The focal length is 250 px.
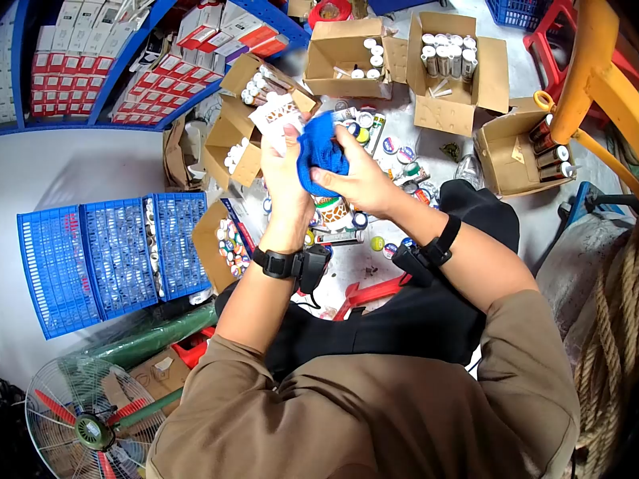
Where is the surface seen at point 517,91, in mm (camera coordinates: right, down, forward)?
(832, -608, 628)

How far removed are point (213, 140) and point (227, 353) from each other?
1.12 meters

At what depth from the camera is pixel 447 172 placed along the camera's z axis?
0.85m

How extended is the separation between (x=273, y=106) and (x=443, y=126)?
605 millimetres

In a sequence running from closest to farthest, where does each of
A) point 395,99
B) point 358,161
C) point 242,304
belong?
point 358,161, point 242,304, point 395,99

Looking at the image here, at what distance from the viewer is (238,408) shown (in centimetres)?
22.7

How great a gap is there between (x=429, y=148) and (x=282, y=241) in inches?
31.53

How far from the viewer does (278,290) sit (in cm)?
34.4

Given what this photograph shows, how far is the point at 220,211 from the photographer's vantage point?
1434mm

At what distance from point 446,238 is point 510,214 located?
0.645 ft

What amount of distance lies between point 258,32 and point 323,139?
85.7 cm

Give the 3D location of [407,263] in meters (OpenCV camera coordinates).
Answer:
(0.130, 0.035, 0.346)

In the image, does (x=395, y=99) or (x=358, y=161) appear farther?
(x=395, y=99)

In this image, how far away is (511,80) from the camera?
614mm

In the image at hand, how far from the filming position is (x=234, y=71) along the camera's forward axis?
90.7 cm

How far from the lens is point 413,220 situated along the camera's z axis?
30.0 cm

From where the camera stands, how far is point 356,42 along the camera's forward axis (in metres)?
0.73

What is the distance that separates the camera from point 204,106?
1.47 metres

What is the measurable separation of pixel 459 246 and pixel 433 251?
0.04 meters

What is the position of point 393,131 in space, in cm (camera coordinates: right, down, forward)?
(30.3, -43.7, 90.5)

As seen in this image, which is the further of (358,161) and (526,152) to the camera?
(526,152)

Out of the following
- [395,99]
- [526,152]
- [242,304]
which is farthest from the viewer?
[395,99]
